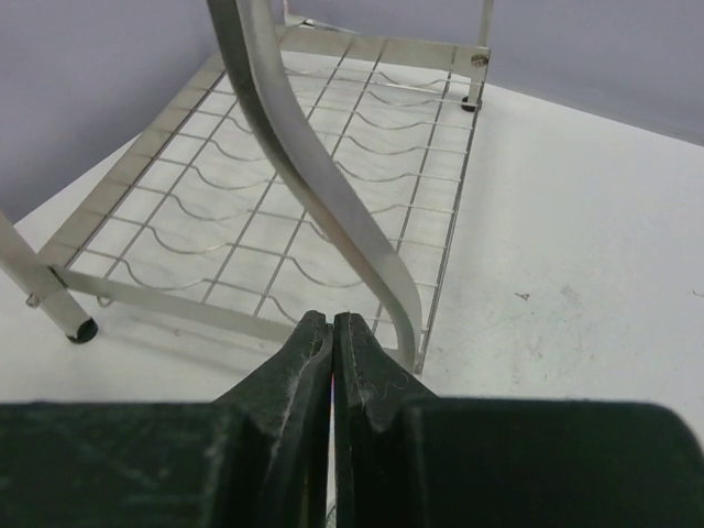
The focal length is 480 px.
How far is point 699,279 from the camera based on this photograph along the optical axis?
0.399m

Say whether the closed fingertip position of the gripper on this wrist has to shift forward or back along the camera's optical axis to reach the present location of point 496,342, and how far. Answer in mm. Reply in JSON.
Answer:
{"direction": "forward", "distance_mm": 217}

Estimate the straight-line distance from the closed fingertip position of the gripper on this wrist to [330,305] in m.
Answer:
0.242

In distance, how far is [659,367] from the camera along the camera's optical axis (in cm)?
35.0

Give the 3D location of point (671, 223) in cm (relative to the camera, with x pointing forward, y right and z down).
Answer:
(43.8, 29.2, -3.7)

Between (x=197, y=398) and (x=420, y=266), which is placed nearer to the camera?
(x=197, y=398)

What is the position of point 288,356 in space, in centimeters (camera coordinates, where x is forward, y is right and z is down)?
(10.3, -1.4, 2.0)

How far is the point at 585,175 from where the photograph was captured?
0.481 metres

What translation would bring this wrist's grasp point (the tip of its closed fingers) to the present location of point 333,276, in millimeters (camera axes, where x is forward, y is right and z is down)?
(259, -10, -7)

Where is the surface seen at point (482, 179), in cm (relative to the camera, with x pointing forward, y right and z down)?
(48.0, 13.0, -8.4)

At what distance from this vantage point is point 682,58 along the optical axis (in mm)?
496

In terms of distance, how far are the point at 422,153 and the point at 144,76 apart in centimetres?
34.4

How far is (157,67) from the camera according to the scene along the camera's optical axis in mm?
571

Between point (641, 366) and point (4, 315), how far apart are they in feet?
1.661

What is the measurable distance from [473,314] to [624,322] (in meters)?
0.116

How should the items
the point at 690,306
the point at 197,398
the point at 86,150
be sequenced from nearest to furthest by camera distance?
1. the point at 197,398
2. the point at 690,306
3. the point at 86,150

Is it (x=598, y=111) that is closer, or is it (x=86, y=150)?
(x=86, y=150)

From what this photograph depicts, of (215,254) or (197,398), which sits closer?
(197,398)

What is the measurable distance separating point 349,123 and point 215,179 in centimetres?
16.5

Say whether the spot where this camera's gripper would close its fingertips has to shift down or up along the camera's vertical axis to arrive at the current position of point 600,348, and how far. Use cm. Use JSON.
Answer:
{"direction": "down", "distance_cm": 4.5}

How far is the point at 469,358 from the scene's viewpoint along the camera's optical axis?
359mm

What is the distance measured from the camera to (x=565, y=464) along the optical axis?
0.104ft

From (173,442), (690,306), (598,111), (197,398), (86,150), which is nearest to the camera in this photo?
(173,442)

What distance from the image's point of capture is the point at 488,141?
1.699ft

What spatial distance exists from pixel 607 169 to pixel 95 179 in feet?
1.736

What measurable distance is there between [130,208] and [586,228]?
0.434 meters

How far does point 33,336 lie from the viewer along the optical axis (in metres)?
0.377
